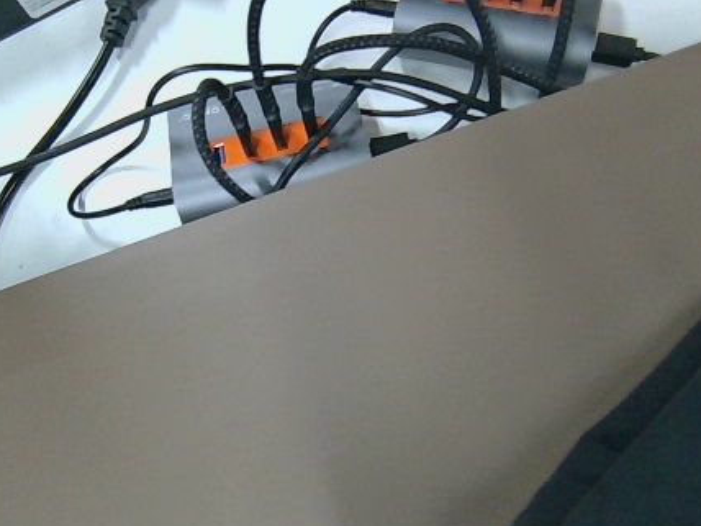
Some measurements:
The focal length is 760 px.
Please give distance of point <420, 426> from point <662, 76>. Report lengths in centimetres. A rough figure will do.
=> Around 16 centimetres.
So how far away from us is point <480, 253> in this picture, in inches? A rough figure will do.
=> Around 11 inches.
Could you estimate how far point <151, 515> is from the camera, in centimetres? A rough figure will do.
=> Around 26 centimetres.
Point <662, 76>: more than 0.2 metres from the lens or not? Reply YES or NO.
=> YES.
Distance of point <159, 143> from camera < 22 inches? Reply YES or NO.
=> YES.
